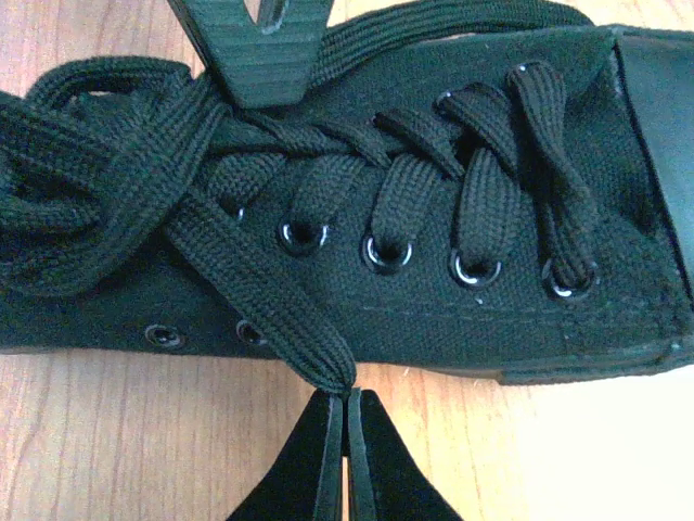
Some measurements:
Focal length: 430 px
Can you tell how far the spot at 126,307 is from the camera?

3.1 inches

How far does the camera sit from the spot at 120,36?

6.5 inches

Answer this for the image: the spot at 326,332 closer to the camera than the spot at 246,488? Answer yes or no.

Yes

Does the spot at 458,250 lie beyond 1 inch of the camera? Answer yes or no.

Yes

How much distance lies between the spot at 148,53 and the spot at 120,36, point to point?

0.6 inches

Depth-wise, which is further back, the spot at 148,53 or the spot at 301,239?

The spot at 148,53

